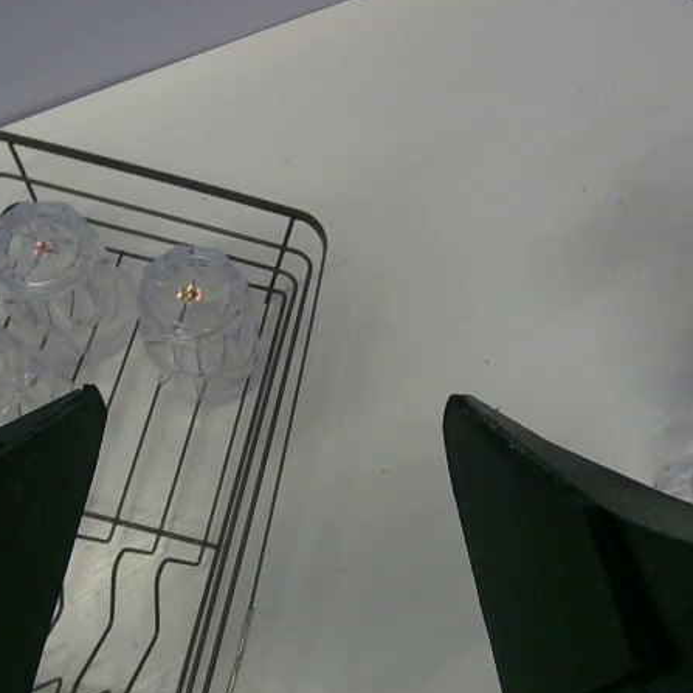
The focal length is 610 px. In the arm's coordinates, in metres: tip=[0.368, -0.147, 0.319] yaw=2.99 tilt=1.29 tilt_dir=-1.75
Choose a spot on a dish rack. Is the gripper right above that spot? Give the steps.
Dish rack: at (158, 596)
Where the gripper would land: (249, 529)
Error right in the picture ≈ -0.058 m
Error up in the picture ≈ -0.044 m
Picture right, in the arm's axes = (cos(yaw), sin(yaw)) = (cos(2.99), sin(2.99)) = (-0.989, 0.151)
Picture up, in the arm's axes = (-sin(yaw), cos(yaw)) = (-0.151, -0.989)
Move = error right · picture right + error up · picture up = -0.058 · (-0.989, 0.151) + (-0.044) · (-0.151, -0.989) = (0.064, 0.035) m
Target = tip + move = (0.368, -0.147) + (0.064, 0.035) = (0.432, -0.112) m
Length of the move = √(0.064² + 0.035²) = 0.073 m
Lined up (within 0.02 m)? 0.073 ≥ 0.02, so no
